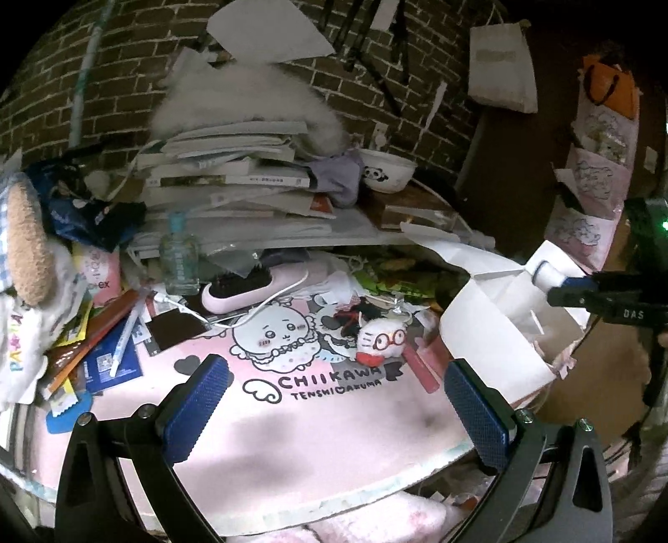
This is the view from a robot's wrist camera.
Prompt: I need the actual distance from the pink hairbrush at <251, 288> to the pink stick at <422, 370>, not the on-screen one. (in mm)
Response: I'd say 239 mm.

Prompt: How much distance separates the camera from the pink Chiikawa mat at <317, 418> (mm)?
Response: That's 228 mm.

Prompt: The spot at <474, 225> is how far from the camera (mm)?
Response: Roughly 731 mm from the viewpoint.

Prompt: how far away is the pink hairbrush at <251, 288> from the camera in this shot
(in mm)
Response: The camera is 311 mm from the pink hairbrush at <251, 288>.

Prompt: Work out whether the pink stick at <422, 370> or the open white cardboard box at <484, 330> is the more distant one.
Response: the pink stick

Prompt: What depth does the camera see the panda bowl at <386, 169> at (mm)?
Response: The panda bowl at <386, 169> sits about 388 mm away.

